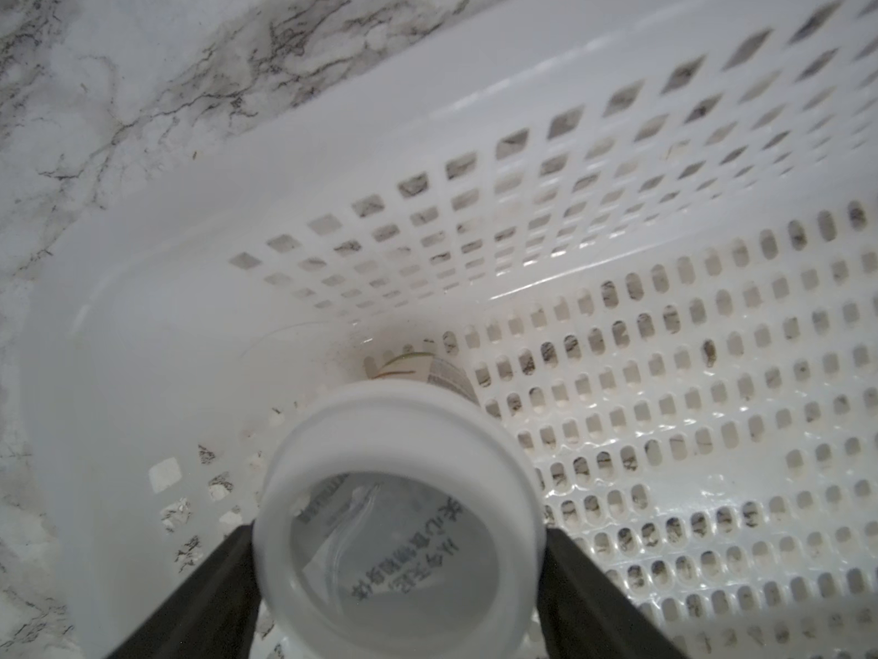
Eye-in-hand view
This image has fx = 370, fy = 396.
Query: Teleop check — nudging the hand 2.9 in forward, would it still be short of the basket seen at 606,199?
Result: no
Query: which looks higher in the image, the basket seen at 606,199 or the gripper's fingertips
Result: the basket seen at 606,199
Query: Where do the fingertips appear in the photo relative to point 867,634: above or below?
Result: above
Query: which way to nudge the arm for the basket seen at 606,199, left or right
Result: right
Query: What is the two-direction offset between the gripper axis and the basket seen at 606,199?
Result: right by 2.4 in, up by 2.8 in
